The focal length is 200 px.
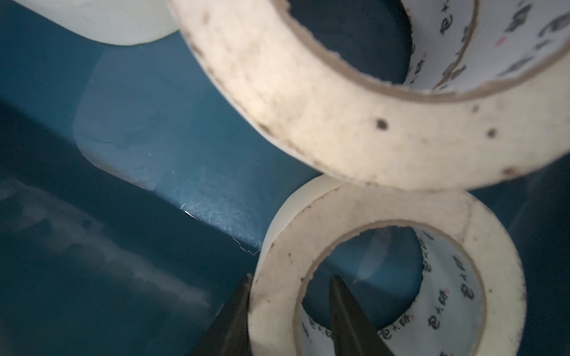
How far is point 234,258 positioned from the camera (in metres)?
0.119

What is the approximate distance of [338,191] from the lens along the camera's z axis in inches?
2.93

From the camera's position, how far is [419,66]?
0.096m

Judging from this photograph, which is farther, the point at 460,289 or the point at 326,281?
the point at 326,281

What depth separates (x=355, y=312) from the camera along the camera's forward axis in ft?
0.240

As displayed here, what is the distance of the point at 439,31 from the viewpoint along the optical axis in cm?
8.4

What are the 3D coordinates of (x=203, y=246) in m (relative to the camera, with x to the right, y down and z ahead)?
(-0.051, 0.041, 0.118)

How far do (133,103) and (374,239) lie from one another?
0.156 metres

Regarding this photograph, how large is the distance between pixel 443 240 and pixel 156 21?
0.164m

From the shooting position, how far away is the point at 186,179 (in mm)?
115

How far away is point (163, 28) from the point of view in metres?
0.102

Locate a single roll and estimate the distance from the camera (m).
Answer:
(385, 203), 0.077 m

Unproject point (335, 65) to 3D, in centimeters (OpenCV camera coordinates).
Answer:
(1.0, -2.1, 4.2)

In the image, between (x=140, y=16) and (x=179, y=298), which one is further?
(x=179, y=298)

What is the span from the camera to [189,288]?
11.8cm

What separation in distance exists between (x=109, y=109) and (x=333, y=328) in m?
0.156

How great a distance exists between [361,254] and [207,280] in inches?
3.68
